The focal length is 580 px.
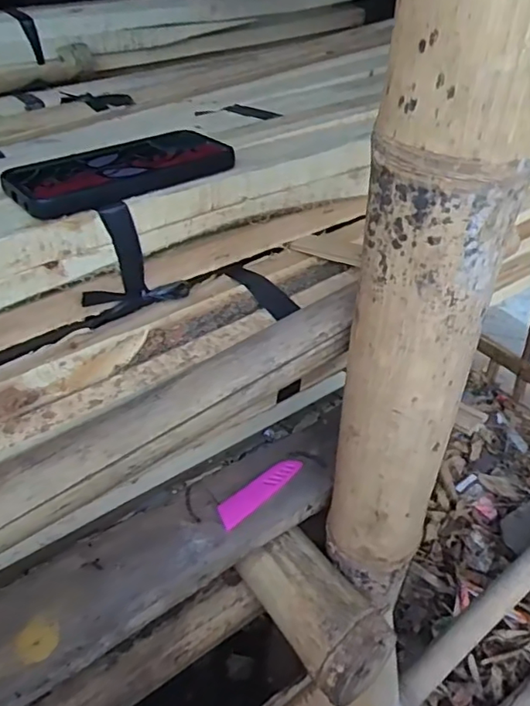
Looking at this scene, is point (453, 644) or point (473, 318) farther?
point (453, 644)

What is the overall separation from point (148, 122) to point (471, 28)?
0.452 metres

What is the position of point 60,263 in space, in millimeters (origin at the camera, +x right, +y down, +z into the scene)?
(-142, -63, 403)

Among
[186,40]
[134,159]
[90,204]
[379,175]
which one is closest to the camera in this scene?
[379,175]

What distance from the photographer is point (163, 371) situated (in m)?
0.422

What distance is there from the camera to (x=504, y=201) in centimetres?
29.5

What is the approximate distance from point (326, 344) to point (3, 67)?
2.183ft

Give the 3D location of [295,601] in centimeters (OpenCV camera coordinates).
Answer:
(2.8, 21.8, 51.3)

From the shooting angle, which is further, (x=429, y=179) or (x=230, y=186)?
(x=230, y=186)

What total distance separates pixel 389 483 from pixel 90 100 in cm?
57.1

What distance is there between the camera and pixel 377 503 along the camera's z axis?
1.524ft

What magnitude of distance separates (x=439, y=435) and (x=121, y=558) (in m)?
0.284

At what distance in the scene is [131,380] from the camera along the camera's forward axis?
415 millimetres

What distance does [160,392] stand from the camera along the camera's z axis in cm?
38.7

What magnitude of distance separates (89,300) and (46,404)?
83 millimetres

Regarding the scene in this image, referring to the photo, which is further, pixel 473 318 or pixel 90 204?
pixel 90 204

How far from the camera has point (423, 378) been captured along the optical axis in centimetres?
37.4

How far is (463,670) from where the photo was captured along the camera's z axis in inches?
36.54

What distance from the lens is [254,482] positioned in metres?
0.551

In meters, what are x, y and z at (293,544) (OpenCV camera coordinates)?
(0.027, 0.180, 0.549)

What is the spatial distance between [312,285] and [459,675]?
75.8cm

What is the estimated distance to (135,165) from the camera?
43.9 cm

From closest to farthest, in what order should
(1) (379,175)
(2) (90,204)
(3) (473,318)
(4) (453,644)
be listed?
(1) (379,175)
(3) (473,318)
(2) (90,204)
(4) (453,644)
